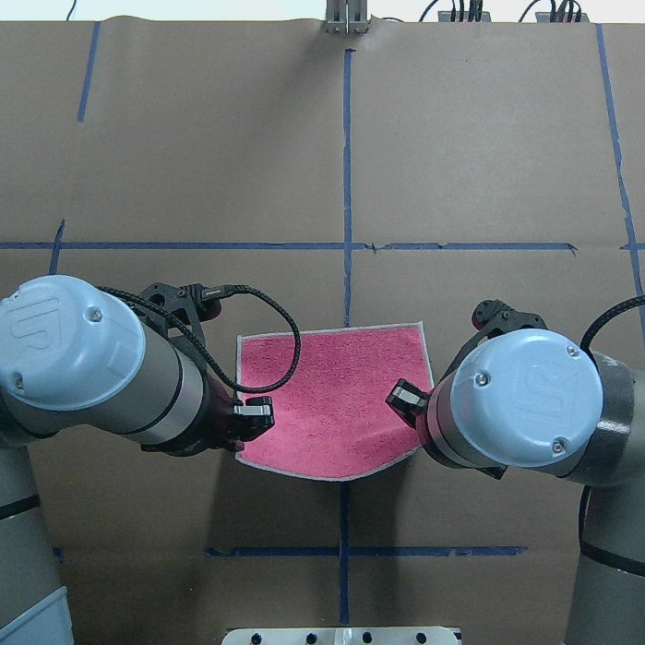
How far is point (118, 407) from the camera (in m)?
0.402
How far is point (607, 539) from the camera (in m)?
0.383
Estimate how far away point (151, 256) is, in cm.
89.0
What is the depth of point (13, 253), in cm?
89.1
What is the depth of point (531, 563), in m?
0.755
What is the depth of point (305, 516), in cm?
76.7
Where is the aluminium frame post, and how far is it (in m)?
(346, 12), 0.989 m
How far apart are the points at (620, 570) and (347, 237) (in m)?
0.614
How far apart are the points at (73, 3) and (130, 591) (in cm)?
103.7
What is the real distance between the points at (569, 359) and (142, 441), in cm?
30.7
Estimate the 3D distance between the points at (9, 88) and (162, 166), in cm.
28.3
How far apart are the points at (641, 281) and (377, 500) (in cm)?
46.5
